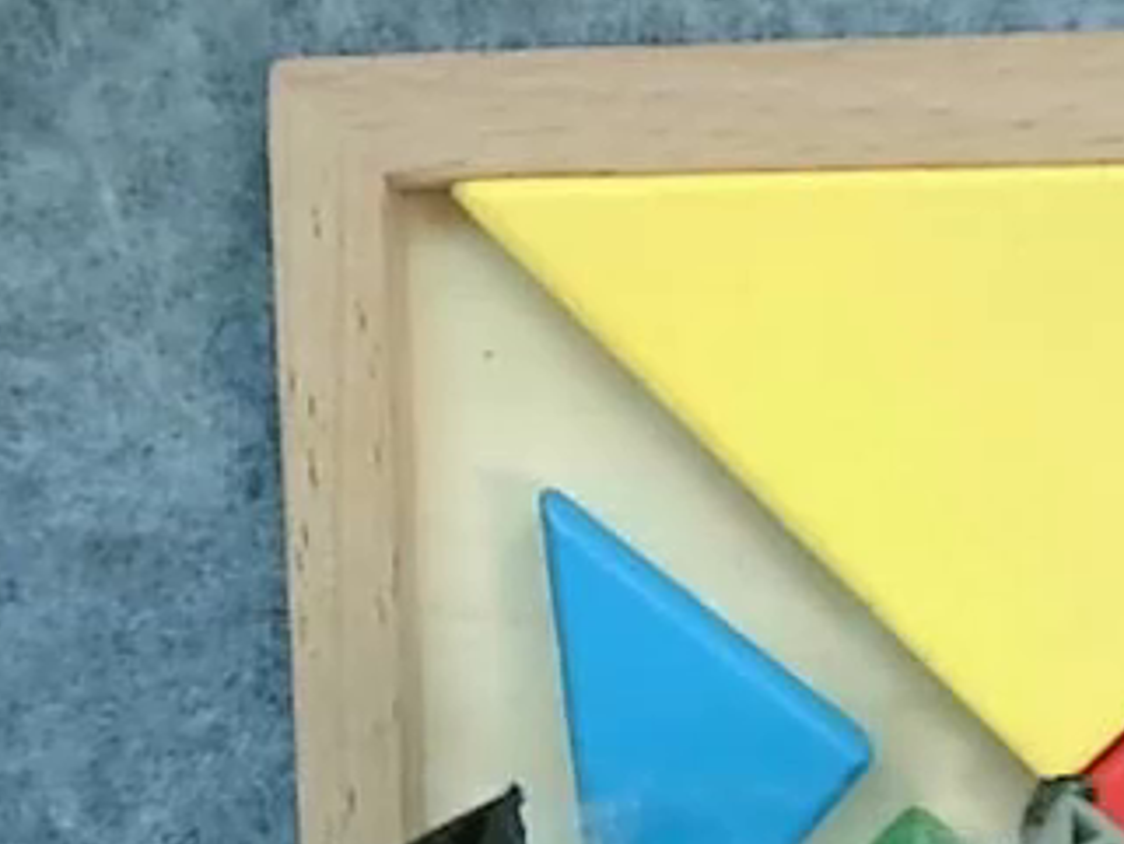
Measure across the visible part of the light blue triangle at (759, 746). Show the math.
Physical size ≈ 2.4 cm
Endpoints: (573, 770), (862, 733)
Apparent size = √((862 − 573)² + (770 − 733)²) = 291 px
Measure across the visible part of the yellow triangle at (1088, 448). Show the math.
Physical size ≈ 4.6 cm
Endpoints: (1081, 169), (1096, 754)
Apparent size = √((1096 − 1081)² + (754 − 169)²) = 585 px
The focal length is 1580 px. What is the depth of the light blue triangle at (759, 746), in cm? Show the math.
Distance from the camera = focal length × physical size / apparent size = 1580 × 2.4 / 291 = 13.0 cm
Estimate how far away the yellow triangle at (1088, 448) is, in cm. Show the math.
Distance from the camera = focal length × physical size / apparent size = 1580 × 4.6 / 585 = 12.4 cm
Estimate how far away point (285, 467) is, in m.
0.133
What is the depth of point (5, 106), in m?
0.137
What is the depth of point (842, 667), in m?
0.137
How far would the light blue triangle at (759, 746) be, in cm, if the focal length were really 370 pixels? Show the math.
Distance from the camera = focal length × physical size / apparent size = 370 × 2.4 / 291 = 3.1 cm
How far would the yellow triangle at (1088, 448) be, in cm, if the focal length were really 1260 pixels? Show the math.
Distance from the camera = focal length × physical size / apparent size = 1260 × 4.6 / 585 = 9.9 cm
